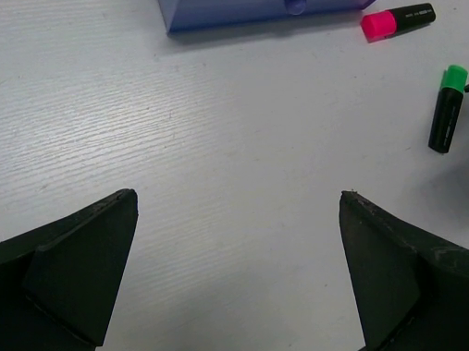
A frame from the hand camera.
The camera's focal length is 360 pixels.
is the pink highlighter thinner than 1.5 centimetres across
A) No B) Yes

A

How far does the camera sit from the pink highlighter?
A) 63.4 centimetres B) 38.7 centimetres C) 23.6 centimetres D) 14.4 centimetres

B

